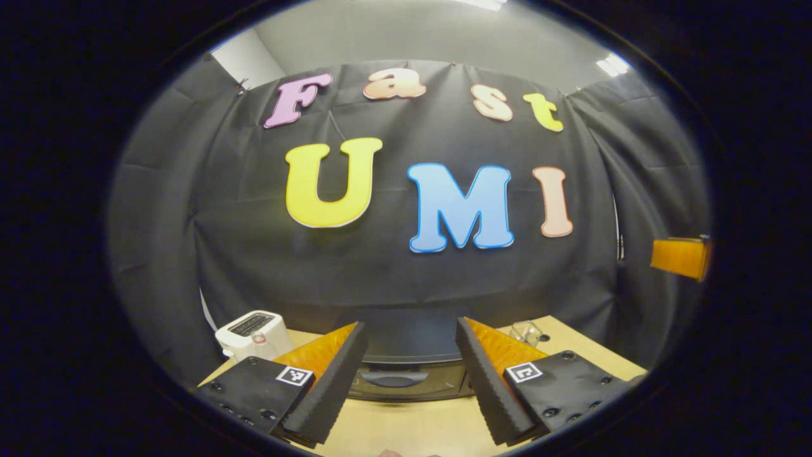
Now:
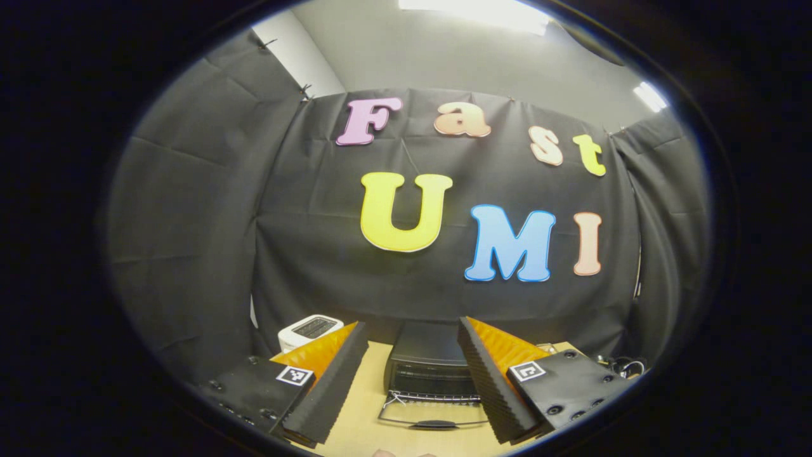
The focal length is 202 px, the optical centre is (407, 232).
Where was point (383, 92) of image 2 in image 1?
[315, 71]
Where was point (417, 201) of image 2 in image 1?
[344, 169]
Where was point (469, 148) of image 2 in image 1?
[402, 109]
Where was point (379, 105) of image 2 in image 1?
[309, 83]
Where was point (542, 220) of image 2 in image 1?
[494, 176]
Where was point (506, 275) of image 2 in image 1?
[460, 243]
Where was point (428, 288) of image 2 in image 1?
[369, 267]
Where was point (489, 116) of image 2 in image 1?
[425, 78]
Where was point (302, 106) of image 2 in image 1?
[237, 99]
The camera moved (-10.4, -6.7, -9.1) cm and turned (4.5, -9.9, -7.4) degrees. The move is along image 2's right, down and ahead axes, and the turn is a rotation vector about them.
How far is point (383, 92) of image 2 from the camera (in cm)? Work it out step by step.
In image 1: (315, 71)
Lens distortion: too large to triangulate
Depth by eye ≈ 87.0 cm
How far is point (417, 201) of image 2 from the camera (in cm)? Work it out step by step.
In image 1: (344, 169)
Lens distortion: too large to triangulate
Depth by eye ≈ 76.1 cm
